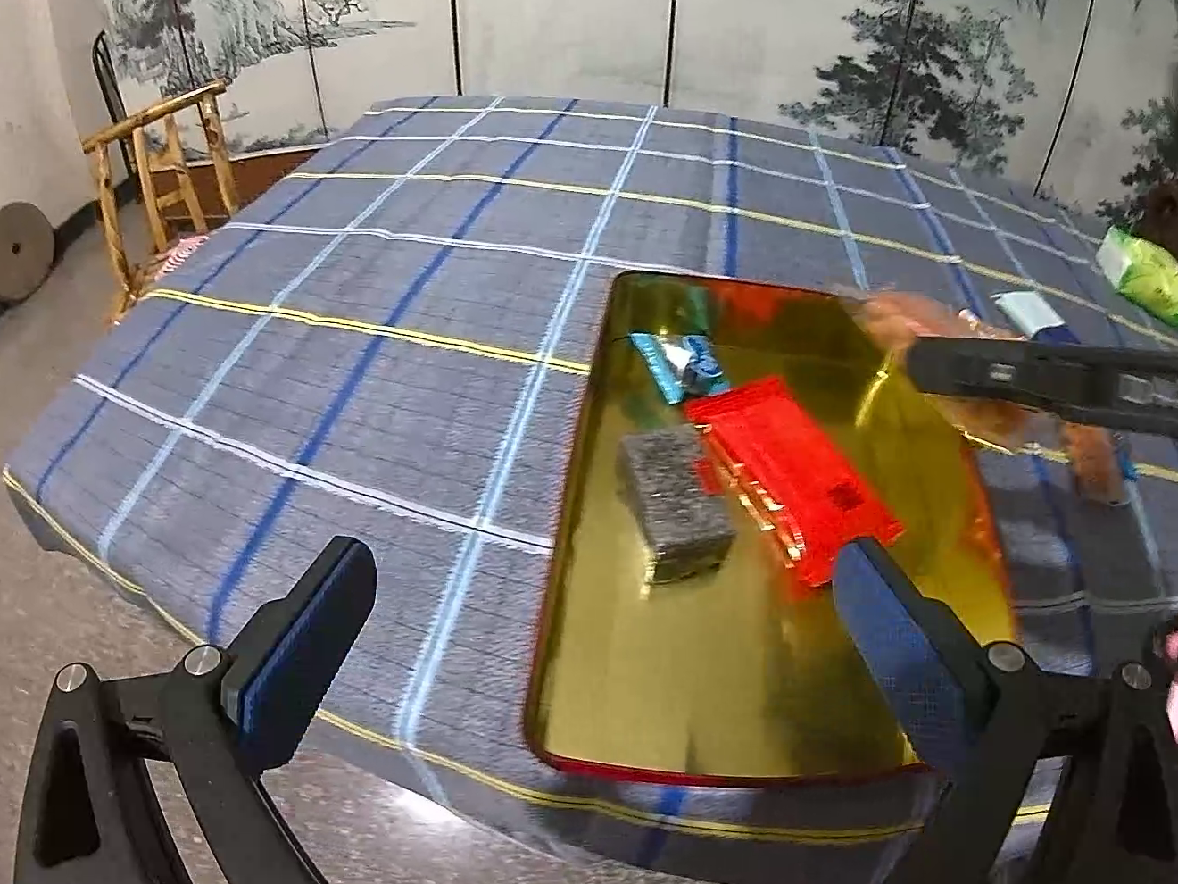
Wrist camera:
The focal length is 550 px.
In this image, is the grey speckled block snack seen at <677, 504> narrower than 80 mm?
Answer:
yes
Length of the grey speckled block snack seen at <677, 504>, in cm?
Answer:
6.7 cm
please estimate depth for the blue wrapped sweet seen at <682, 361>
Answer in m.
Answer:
0.280 m
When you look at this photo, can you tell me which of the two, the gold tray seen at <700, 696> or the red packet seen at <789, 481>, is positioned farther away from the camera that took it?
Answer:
the red packet
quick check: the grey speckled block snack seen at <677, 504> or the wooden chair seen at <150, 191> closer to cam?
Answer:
the grey speckled block snack
